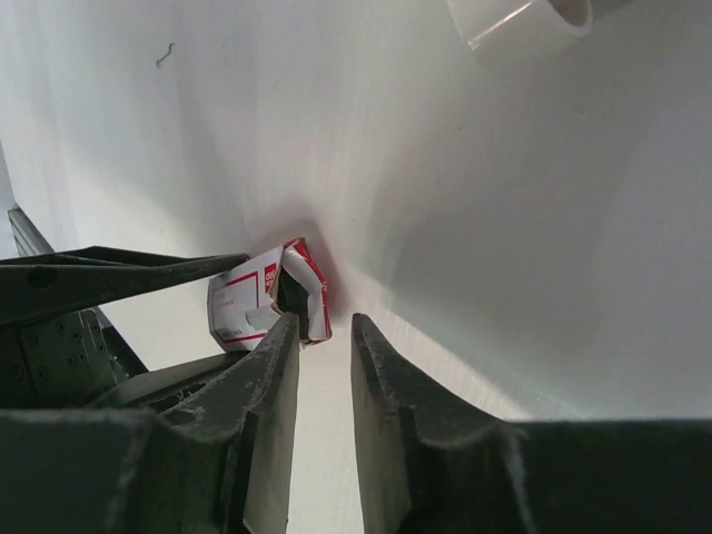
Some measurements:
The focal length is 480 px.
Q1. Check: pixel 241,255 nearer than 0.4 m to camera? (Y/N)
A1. Y

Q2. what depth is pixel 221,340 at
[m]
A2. roughly 0.209 m

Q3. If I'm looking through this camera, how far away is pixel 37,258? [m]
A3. roughly 0.180 m

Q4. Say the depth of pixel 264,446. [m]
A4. roughly 0.058 m

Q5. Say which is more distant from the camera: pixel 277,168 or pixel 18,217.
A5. pixel 18,217

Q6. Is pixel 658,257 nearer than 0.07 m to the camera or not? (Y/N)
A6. N

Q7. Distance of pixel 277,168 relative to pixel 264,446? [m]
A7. roughly 0.137 m

